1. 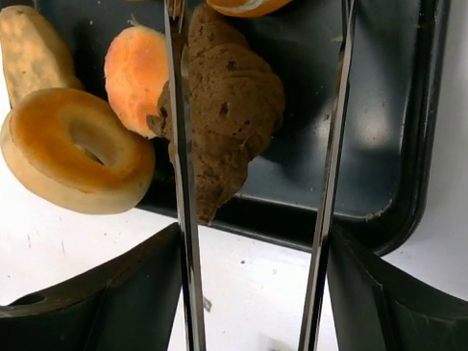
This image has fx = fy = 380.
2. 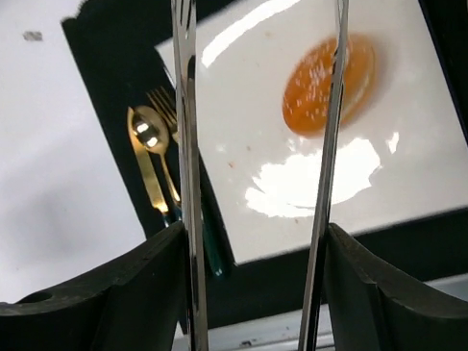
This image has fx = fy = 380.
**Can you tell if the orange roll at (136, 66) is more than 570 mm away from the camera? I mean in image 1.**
No.

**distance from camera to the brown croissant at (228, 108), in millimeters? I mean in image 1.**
The camera is 182 mm from the brown croissant at (228, 108).

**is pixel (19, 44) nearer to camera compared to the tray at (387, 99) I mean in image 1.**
No.

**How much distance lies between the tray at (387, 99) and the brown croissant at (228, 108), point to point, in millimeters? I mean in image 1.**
80 mm

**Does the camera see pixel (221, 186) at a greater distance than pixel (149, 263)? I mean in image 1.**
Yes.

